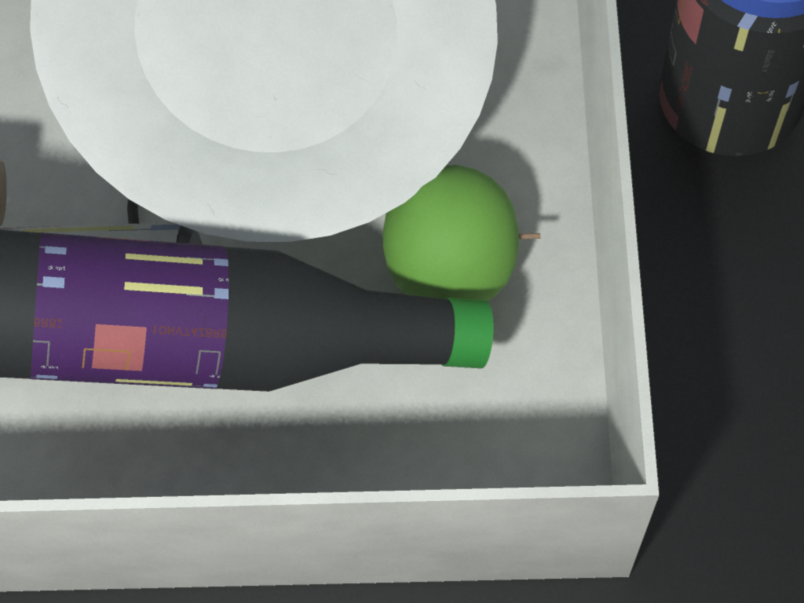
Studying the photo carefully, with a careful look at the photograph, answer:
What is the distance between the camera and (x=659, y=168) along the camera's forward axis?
756mm

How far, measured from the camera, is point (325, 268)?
2.415ft

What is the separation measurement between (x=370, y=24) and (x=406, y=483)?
0.21 meters

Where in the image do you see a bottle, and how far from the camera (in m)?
(210, 316), 0.607 m

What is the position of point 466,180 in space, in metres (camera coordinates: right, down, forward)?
(0.029, -0.054, 0.681)

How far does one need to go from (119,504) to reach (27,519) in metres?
0.04

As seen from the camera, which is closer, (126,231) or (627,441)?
(627,441)

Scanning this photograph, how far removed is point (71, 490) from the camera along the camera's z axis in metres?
0.69

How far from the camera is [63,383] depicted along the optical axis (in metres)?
0.72

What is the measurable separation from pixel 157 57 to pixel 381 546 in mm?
246

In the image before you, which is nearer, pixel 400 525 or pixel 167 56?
pixel 400 525

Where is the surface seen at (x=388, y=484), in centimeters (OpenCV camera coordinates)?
(-0.6, 8.3, 68.9)

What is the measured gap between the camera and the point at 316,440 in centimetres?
69.9

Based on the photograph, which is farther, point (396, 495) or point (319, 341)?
point (319, 341)

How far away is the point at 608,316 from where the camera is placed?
2.244ft

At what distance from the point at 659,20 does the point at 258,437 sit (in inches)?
11.98

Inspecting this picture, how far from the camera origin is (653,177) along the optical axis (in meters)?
0.75

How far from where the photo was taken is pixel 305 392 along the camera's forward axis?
710 millimetres
